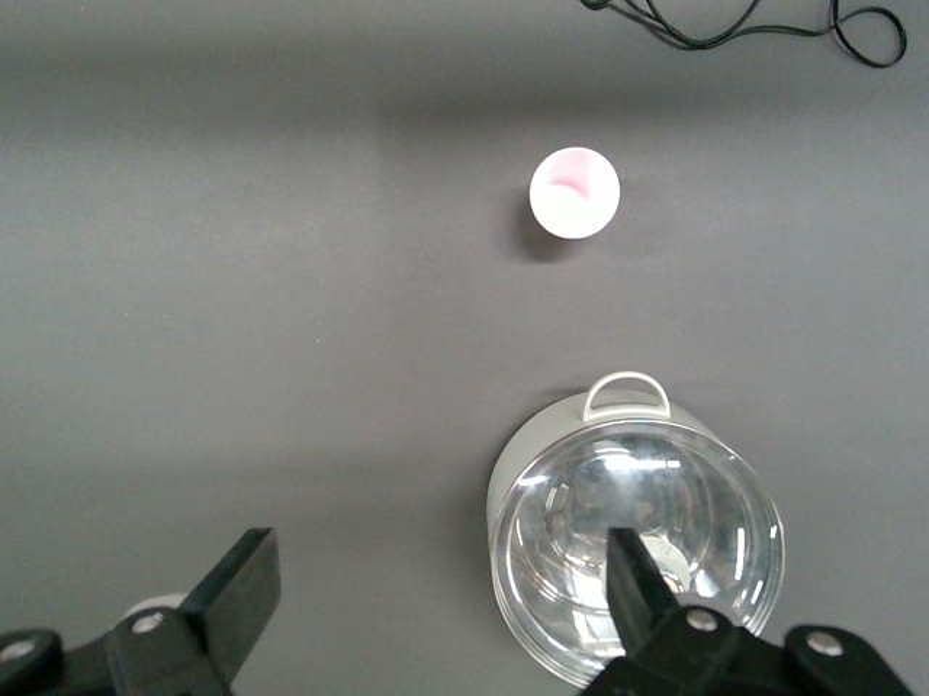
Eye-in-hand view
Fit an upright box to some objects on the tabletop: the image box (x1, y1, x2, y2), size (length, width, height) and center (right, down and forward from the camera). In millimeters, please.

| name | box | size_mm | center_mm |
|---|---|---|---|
| small white cup | [530, 146, 620, 239] | [79, 70, 68] | [101, -142, 527] |

